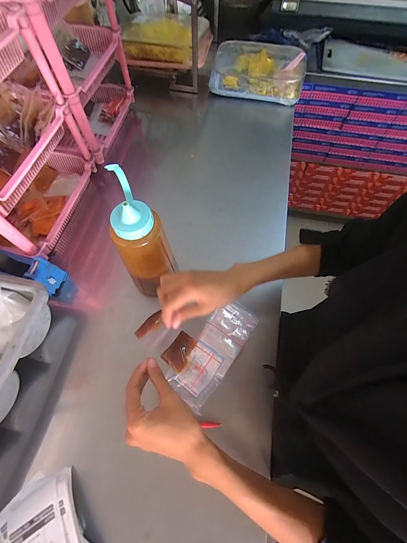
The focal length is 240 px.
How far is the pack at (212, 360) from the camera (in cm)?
45.4
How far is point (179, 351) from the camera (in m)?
0.45
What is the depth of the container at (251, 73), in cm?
81.4
